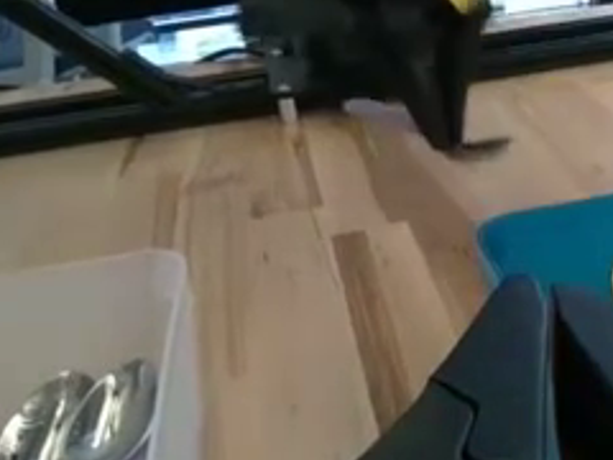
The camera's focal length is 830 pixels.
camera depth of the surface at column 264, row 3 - 391 mm
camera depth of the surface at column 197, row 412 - 351 mm
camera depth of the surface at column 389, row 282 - 424 mm
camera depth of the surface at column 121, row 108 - 680 mm
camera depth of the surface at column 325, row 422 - 339 mm
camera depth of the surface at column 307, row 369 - 374 mm
